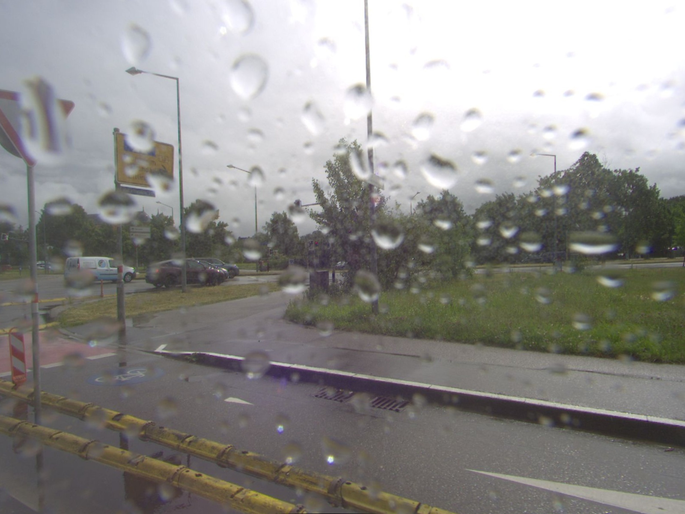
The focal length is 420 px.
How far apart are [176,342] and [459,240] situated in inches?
740

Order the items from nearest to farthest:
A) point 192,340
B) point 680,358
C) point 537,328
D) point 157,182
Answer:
point 680,358
point 537,328
point 192,340
point 157,182

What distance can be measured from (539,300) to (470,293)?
292cm

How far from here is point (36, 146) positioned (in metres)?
4.33

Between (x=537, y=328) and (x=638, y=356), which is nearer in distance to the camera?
(x=638, y=356)

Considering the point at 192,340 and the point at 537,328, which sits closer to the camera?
the point at 537,328

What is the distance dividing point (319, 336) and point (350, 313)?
1529 millimetres

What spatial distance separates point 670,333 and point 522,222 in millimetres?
61681

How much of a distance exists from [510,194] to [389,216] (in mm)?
52351

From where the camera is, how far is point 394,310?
9586 mm

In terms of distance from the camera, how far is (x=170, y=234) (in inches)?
2599

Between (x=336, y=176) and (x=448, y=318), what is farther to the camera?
(x=336, y=176)

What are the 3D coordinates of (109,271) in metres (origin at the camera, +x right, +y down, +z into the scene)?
(-16.34, 0.99, 28.86)

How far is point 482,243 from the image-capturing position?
67.1 meters

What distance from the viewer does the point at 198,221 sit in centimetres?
5854

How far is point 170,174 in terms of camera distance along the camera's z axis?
10489mm

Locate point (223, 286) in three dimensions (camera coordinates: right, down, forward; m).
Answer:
(-6.46, 1.52, 22.54)

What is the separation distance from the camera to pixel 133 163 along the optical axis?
381 inches

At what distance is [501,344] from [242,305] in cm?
971

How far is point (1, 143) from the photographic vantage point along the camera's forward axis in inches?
165

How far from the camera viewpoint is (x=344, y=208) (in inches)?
647

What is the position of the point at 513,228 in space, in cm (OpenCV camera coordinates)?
(2538, -412, 6383)

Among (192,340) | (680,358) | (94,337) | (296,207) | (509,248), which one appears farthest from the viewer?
(509,248)
